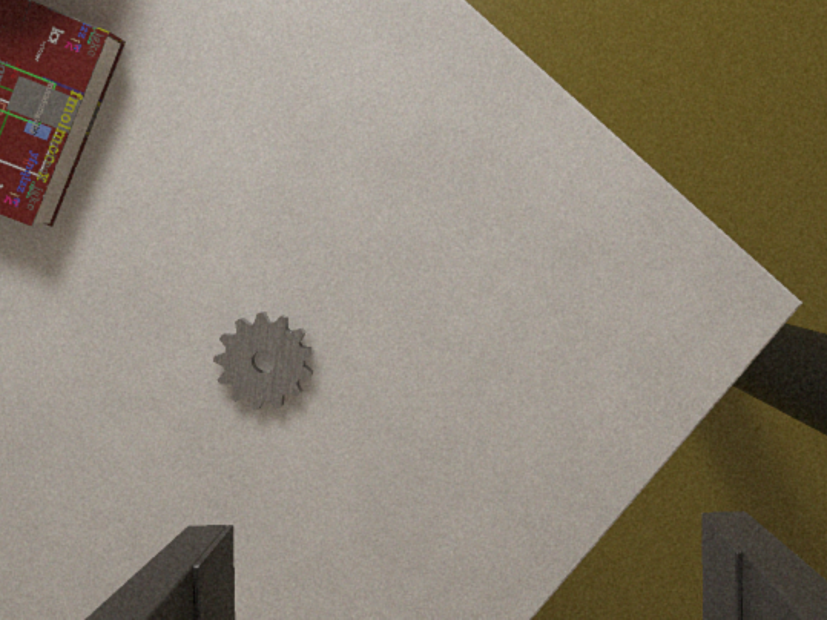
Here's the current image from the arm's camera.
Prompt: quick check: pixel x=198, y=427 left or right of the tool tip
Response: left

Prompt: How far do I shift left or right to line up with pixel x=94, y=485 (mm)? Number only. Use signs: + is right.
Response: -224

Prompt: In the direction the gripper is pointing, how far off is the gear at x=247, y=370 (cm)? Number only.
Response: 29.5

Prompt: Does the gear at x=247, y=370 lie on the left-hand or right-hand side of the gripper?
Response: left

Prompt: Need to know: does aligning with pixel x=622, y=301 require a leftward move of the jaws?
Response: No

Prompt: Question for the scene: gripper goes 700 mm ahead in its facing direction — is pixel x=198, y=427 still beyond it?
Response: No

